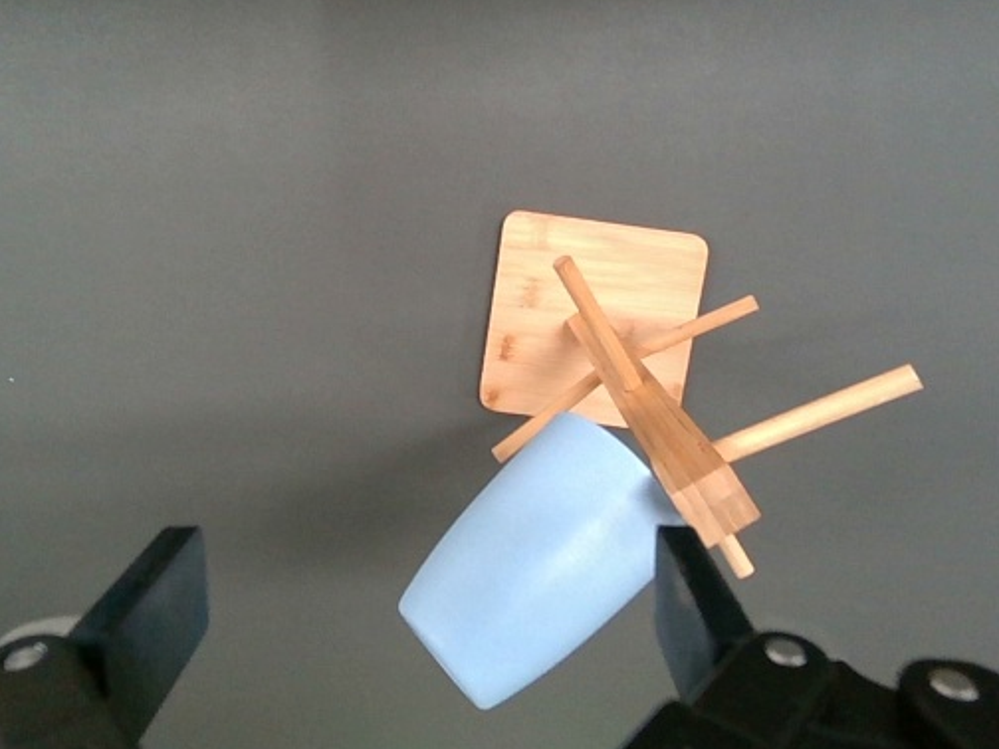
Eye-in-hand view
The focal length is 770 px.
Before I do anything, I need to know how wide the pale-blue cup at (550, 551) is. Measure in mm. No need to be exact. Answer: Just about 70mm.
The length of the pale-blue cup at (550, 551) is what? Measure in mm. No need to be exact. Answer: Best guess, 109mm.
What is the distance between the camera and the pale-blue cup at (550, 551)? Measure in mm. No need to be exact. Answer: 293mm, roughly.
